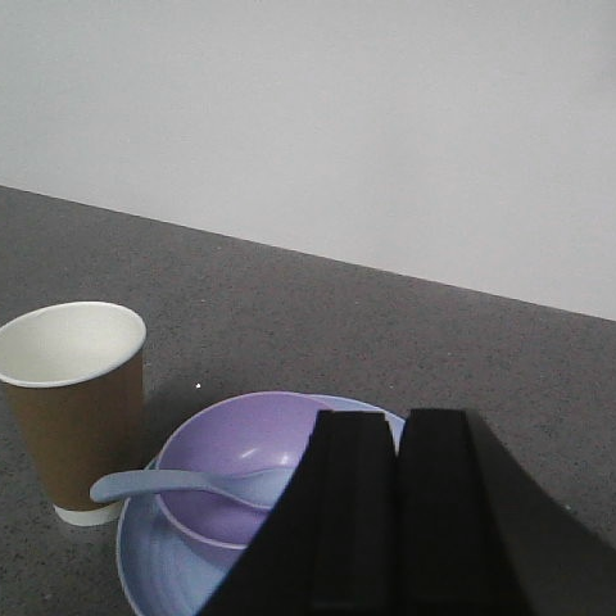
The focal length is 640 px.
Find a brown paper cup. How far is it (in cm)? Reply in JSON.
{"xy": [67, 359], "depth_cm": 43.2}
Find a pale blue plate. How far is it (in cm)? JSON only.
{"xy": [167, 580], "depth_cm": 38.4}
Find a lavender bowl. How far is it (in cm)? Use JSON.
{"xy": [249, 433], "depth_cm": 46.2}
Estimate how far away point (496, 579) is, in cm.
7.3
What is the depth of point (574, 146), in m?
0.643
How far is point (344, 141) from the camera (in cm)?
71.8
